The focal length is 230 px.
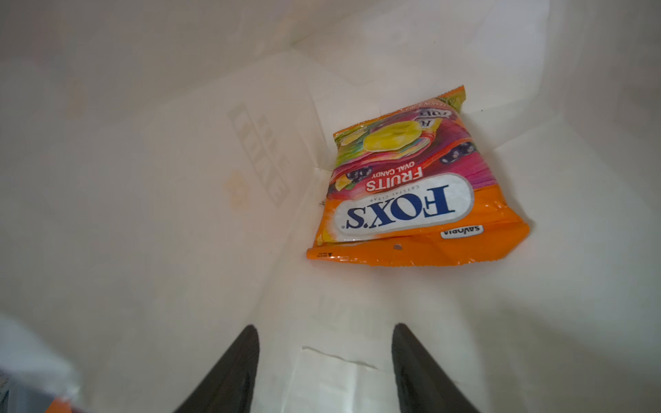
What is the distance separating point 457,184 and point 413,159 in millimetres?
41

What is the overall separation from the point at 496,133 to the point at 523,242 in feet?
0.358

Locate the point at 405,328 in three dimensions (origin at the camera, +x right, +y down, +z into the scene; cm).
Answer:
(3.0, 4.4, 8.8)

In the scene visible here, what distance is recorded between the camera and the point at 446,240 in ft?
0.495

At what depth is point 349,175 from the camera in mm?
218

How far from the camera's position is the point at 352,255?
0.167 m

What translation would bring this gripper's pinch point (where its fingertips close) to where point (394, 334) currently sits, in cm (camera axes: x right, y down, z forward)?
(2.8, -0.3, -0.4)

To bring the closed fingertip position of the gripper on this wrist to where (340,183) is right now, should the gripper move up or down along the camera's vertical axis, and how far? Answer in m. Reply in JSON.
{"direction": "up", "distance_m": 0.069}

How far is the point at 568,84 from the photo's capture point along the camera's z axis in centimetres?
18.4

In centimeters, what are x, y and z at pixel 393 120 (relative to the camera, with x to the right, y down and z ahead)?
(6.8, -7.9, 22.9)

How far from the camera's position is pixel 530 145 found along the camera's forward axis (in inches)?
7.49

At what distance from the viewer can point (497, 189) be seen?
15.1 cm

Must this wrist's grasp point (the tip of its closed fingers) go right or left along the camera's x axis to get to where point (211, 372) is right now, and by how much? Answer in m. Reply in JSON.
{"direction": "left", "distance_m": 0.033}

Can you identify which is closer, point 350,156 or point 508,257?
point 508,257

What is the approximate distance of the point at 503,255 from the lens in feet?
0.456

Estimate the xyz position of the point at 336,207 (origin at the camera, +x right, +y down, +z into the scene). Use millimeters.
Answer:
(10, 2, 202)

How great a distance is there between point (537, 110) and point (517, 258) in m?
0.138

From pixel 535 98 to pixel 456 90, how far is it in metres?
0.063

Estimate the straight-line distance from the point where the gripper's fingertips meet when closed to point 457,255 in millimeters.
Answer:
100

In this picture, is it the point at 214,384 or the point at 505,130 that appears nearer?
the point at 214,384

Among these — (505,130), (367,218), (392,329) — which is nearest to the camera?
(392,329)

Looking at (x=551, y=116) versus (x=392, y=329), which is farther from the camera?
(x=551, y=116)

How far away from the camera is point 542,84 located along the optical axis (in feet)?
0.653

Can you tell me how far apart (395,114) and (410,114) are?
0.017 meters

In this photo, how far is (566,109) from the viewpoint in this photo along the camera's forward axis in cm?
18.5

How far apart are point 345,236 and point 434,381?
0.389ft

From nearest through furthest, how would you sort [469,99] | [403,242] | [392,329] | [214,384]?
1. [214,384]
2. [392,329]
3. [403,242]
4. [469,99]
